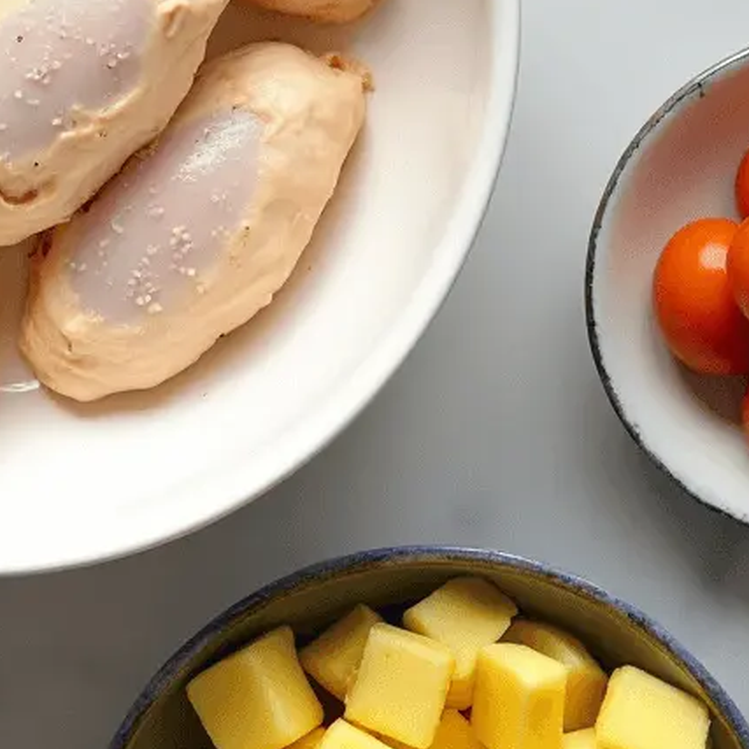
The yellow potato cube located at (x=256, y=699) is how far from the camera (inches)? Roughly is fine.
Depth: 24in.
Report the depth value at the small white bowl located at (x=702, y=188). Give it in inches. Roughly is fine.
Approximately 25in.
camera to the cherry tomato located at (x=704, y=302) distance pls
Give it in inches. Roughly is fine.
That's 24in.
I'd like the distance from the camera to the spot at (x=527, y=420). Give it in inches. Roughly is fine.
Somewhere near 25in.
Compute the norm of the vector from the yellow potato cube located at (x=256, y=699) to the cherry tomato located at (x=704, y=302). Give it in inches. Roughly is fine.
I'd say 5in.
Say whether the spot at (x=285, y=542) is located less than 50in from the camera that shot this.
Yes.
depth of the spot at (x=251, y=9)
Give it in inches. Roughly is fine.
About 24in from the camera.
